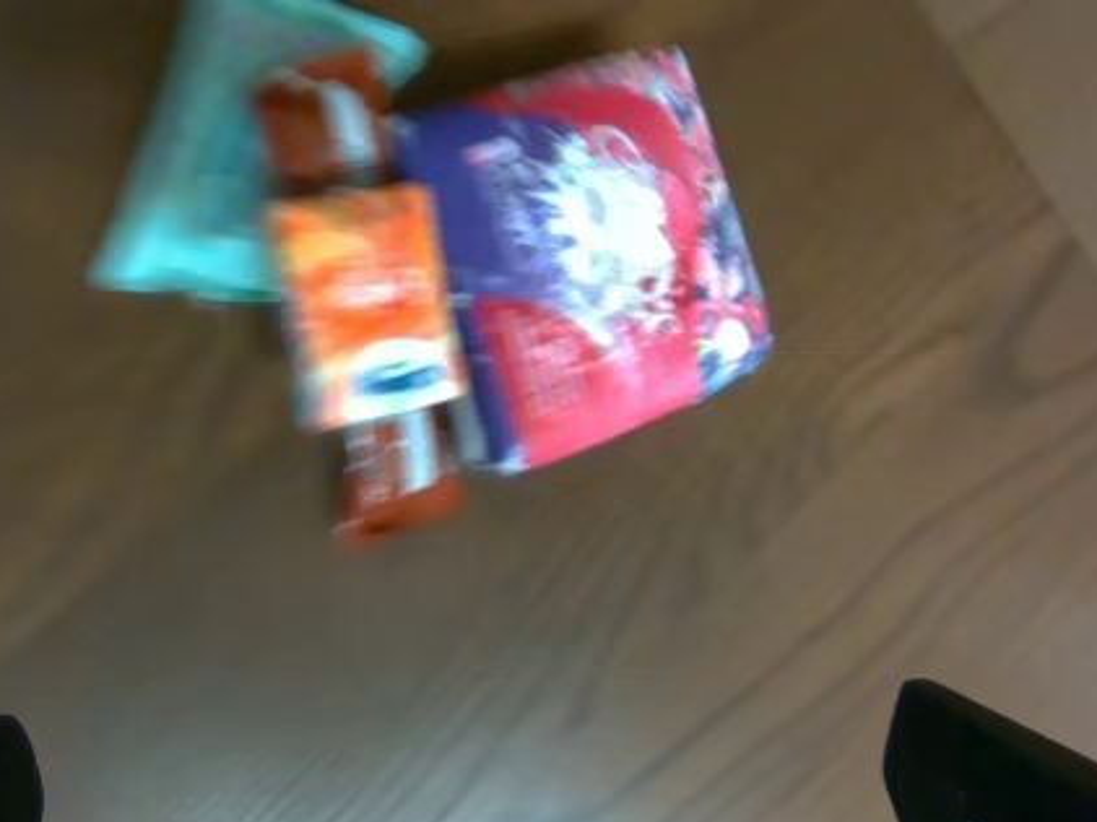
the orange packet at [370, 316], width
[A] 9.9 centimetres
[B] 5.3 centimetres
B
